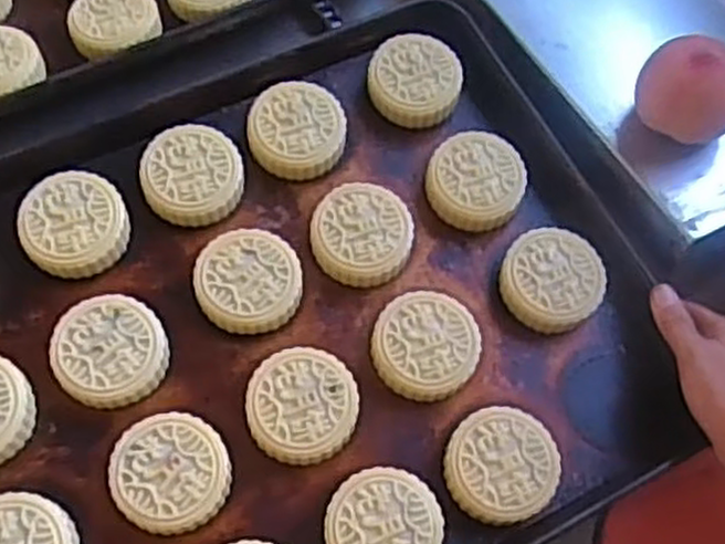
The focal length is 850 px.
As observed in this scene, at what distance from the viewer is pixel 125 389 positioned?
546mm

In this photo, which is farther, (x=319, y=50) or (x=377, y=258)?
(x=319, y=50)

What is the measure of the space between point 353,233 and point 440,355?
0.11m

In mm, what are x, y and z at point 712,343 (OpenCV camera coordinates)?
(219, 45, 527)

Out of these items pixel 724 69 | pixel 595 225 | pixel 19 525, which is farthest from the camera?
pixel 595 225

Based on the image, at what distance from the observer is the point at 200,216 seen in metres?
0.60

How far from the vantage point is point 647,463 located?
55.3 cm

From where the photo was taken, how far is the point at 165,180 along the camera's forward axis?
605mm

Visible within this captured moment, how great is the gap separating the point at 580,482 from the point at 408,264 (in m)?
0.19

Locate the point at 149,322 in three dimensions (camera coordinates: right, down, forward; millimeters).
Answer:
(-139, 33, 561)

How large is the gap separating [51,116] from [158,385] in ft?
0.70

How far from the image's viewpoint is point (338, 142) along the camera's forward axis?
0.63m

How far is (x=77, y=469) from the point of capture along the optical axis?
21.29 inches

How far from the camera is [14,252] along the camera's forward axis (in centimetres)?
59.2

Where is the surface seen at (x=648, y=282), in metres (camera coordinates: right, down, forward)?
(0.197, 0.007, 0.582)

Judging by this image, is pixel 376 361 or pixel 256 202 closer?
pixel 376 361

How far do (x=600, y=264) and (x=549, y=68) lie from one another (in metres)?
0.16

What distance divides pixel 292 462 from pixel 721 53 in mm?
382

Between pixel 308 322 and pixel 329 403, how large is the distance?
0.07 metres

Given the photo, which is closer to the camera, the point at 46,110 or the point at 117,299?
the point at 117,299

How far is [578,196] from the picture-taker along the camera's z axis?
24.45 inches

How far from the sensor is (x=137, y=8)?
2.305 ft

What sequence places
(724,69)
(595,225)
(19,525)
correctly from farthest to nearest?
1. (595,225)
2. (724,69)
3. (19,525)
